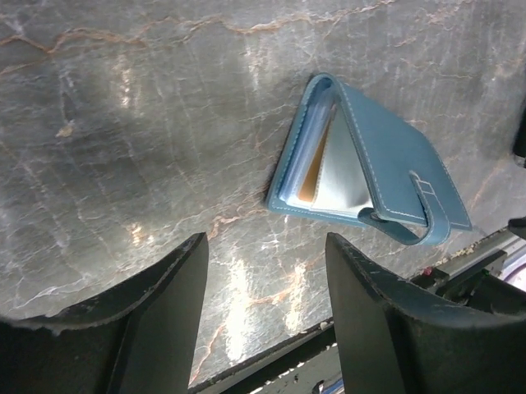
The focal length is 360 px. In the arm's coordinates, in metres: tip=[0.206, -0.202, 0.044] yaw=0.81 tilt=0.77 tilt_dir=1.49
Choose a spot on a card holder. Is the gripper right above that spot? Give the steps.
Card holder: at (404, 190)
Spot straight below the gripper: (220, 210)
Gap right in the image ≈ 0.065 m
Gap up in the image ≈ 0.013 m
Image right, in the arm's axes = (cos(yaw), sin(yaw)) = (cos(0.81), sin(0.81)) = (0.689, 0.724)
Image up, in the arm's axes = (-sin(yaw), cos(yaw)) = (-0.724, 0.689)
Move = gap right × image right + gap up × image up = 0.065 × (0.689, 0.724) + 0.013 × (-0.724, 0.689) = (0.035, 0.056) m
New position = tip + move = (0.206, -0.202) + (0.035, 0.056) = (0.241, -0.146) m
Distance to move = √(0.035² + 0.056²) = 0.066 m
Lined up (within 0.02 m)? 0.066 ≥ 0.02, so no
